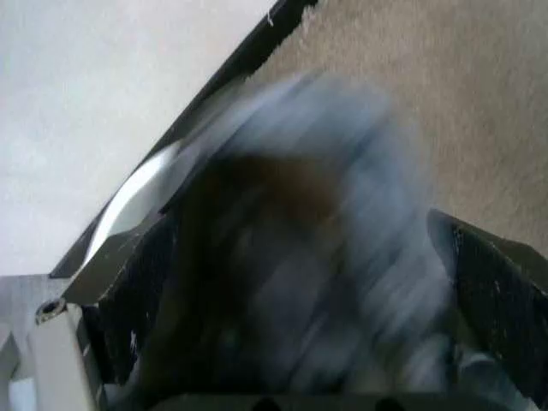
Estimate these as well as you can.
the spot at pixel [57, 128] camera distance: 44.5 centimeters
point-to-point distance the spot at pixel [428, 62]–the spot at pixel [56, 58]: 48.6 centimeters
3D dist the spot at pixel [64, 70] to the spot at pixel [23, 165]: 18.9 centimeters
